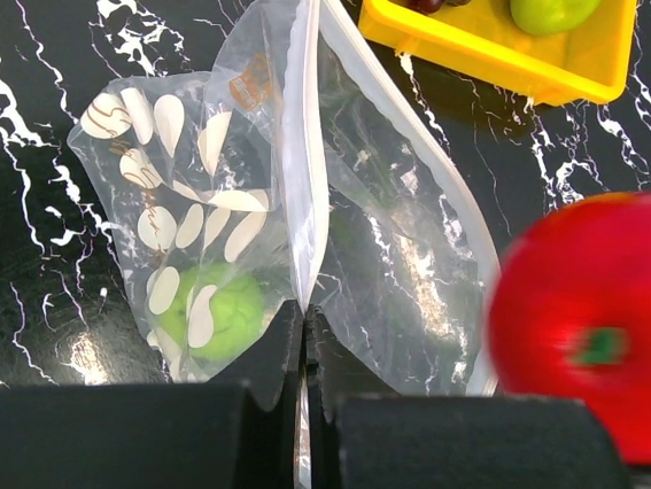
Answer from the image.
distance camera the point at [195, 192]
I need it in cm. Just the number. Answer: 33.4
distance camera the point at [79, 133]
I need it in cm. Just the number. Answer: 32.5
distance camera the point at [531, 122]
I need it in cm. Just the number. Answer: 44.8
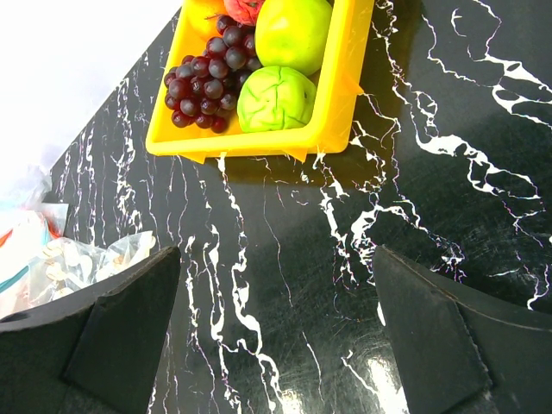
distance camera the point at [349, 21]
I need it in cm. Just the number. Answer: 24.8
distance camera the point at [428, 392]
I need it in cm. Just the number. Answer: 9.6
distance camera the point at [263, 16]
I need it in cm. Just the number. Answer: 28.6
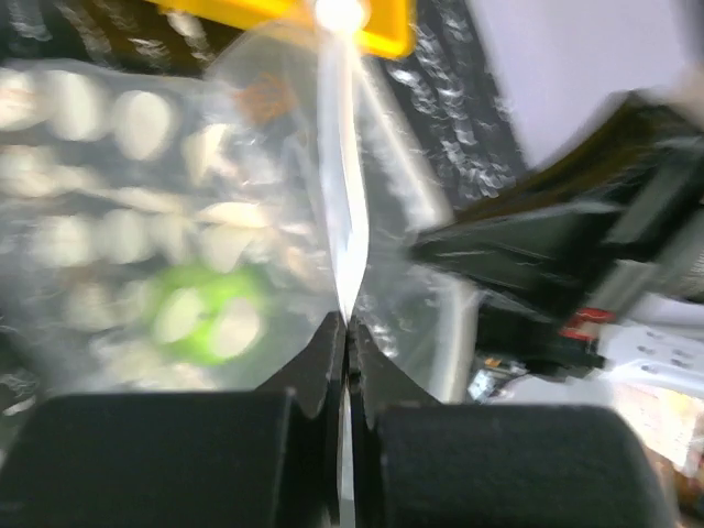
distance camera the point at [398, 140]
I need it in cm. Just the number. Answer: 46.8
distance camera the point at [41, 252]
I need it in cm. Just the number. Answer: 26.6
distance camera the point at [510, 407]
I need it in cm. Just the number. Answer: 3.5
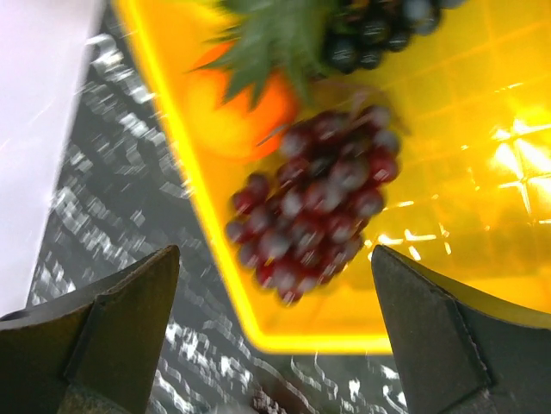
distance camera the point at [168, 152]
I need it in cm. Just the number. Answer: 33.2
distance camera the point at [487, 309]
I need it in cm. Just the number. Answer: 7.9
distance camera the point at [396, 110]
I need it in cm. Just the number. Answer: 22.4
